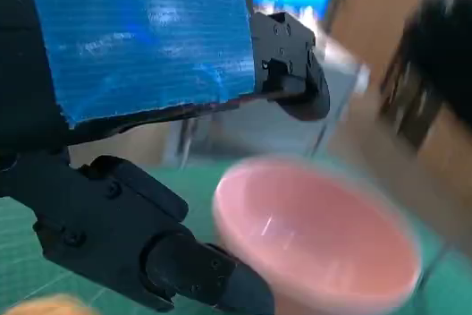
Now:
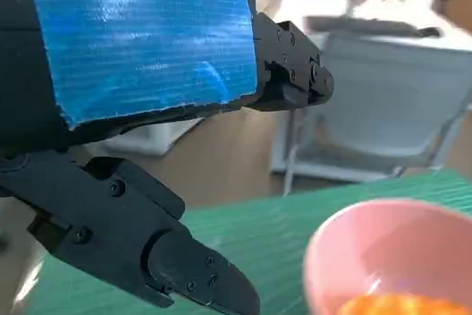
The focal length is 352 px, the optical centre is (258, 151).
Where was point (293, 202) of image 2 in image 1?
[195, 166]
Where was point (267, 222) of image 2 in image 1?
[171, 181]
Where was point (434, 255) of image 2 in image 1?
[310, 198]
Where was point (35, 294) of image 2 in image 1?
out of view
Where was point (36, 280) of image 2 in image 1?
out of view
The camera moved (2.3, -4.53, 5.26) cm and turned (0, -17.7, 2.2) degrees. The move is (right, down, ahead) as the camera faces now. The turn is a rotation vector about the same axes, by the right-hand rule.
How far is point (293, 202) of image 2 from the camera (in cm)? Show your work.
Same point in image 1: (195, 166)
Lens distortion: small
Corrected for the turn = (195, 166) rotated by (0, 17.7, -2.2) degrees = (305, 166)
Shift in y = 166 - 202 = -36 px
Pixels from centre = 166 - 151 = 15 px
Depth = (focal length * move down - pixels from centre * move ahead) / shift = (352 * (-4.53) - 15 * 5.26) / (-36) = (-1594.56 - 78.9) / (-36) = -1673.46 / (-36) = 46.5 cm
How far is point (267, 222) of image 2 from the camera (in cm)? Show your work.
Same point in image 1: (171, 181)
Lens distortion: small
Corrected for the turn = (171, 181) rotated by (0, 17.7, -2.2) degrees = (283, 181)
Shift in y = 181 - 222 = -41 px
Pixels from centre = 181 - 151 = 30 px
Depth = (focal length * move down - pixels from centre * move ahead) / shift = (352 * (-4.53) - 30 * 5.26) / (-41) = (-1594.56 - 157.8) / (-41) = -1752.36 / (-41) = 42.7 cm
